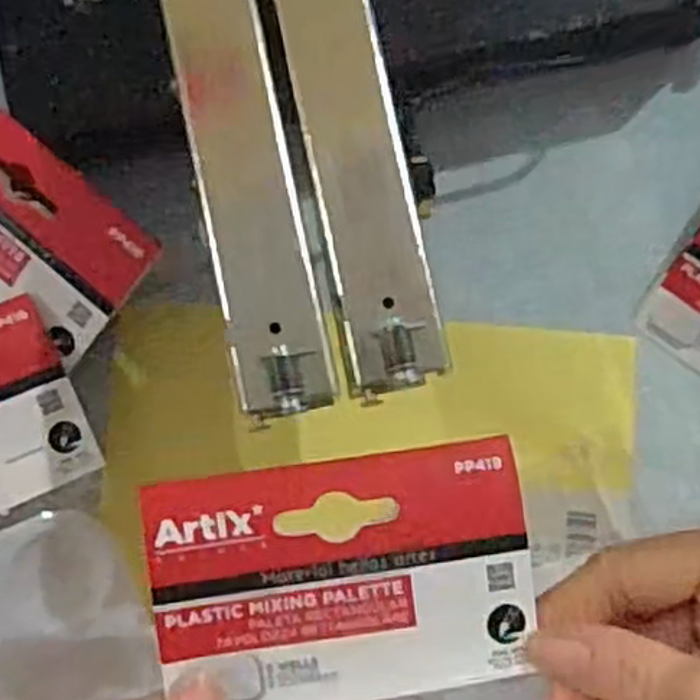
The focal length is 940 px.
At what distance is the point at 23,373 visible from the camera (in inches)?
12.39

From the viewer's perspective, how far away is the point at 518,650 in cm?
25.2

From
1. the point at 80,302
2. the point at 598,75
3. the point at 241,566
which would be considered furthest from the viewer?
the point at 598,75

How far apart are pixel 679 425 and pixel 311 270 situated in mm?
184

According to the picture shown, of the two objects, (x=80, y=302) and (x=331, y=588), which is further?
(x=80, y=302)

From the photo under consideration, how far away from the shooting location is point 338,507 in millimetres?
249

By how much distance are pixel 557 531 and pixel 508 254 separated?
0.11 m

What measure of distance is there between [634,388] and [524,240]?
0.07 m

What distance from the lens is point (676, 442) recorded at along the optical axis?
0.36 meters

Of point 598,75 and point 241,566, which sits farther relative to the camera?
point 598,75

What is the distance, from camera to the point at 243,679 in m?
0.25

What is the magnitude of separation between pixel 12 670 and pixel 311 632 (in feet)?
0.39

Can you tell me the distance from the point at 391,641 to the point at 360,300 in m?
0.09

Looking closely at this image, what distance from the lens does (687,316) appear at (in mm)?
359

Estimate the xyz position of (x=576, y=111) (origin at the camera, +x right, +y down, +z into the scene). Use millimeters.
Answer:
(85, -90, 356)

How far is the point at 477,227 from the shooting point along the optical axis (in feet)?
1.18

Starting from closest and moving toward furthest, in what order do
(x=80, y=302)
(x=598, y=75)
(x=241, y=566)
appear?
(x=241, y=566)
(x=80, y=302)
(x=598, y=75)

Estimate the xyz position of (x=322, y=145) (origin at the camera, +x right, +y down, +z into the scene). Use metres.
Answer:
(-0.007, -0.055, 0.253)

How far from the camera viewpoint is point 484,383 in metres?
0.36

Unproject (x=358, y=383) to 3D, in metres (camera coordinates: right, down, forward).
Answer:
(0.002, 0.009, 0.243)

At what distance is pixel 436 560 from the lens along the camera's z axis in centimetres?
25.0

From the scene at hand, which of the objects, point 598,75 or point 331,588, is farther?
point 598,75

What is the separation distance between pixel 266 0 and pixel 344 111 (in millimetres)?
38
